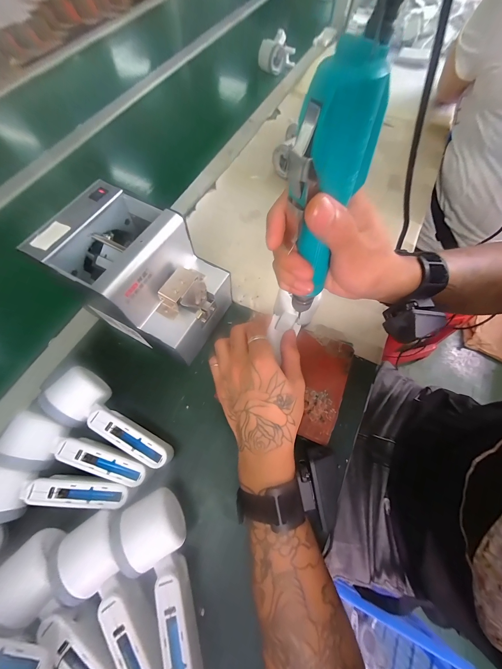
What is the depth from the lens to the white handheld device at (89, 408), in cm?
29.3
